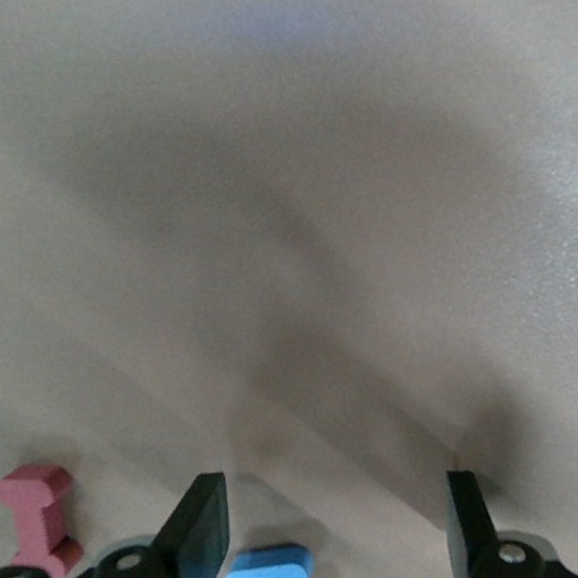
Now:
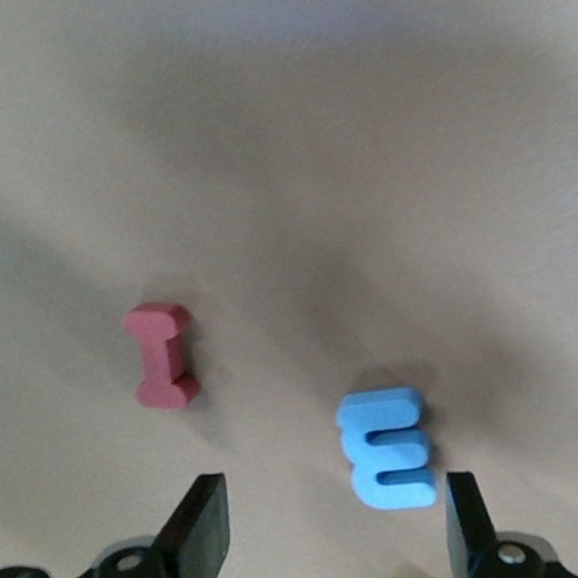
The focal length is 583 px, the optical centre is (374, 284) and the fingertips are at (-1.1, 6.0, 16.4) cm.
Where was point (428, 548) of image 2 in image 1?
out of view
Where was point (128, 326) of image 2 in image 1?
[0, 496]
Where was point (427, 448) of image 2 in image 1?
out of view
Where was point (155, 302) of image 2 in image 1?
[33, 464]
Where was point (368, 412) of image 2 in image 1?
[258, 577]
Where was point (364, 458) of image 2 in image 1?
out of view
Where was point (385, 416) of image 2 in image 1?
out of view
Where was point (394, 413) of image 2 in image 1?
out of view
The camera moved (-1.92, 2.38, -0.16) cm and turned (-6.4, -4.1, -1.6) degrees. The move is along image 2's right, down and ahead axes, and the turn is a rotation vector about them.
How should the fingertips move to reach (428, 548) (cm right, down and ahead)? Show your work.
Match in image 1: out of view, so can't triangulate
Depth by eye ≈ 18.9 cm
Right of the camera = (x - centre x) × depth / focal length = (428 - 374) × 18.9 / 583 = 1.8 cm
Down from the camera = (y - centre y) × depth / focal length = (548 - 284) × 18.9 / 583 = 8.6 cm
From the fingertips = (right, down, depth) - fingertips = (1.8, 8.6, 18.9) - (-1.1, 6.0, 16.4) = (2.9, 2.6, 2.5) cm
Between the fingers? no
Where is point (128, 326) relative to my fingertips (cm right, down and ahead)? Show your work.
Match in image 1: (0, 496)
Lens distortion: small
With the camera's turn undone = (0, 496) rotated by (6.4, 4.1, 1.6) degrees = (62, 409)
Parallax in y = 409 - 326 = 83 px
Pixels from centre = 409 - 284 = 125 px
Depth = (focal length × move down - pixels from centre × move ahead) / parallax = (583 × 2.38 - 125 × (-0.16)) / 83 = (1387.54 - (-20)) / 83 = 1407.54 / 83 = 17.0 cm
Right of the camera = (x - centre x) × depth / focal length = (128 - 374) × 17.0 / 583 = -7.2 cm
Down from the camera = (y - centre y) × depth / focal length = (326 - 284) × 17.0 / 583 = 1.2 cm
From the fingertips = (right, down, depth) - fingertips = (-7.2, 1.2, 17.0) - (-1.1, 6.0, 16.4) = (-6.1, -4.8, 0.6) cm
Between the fingers? no
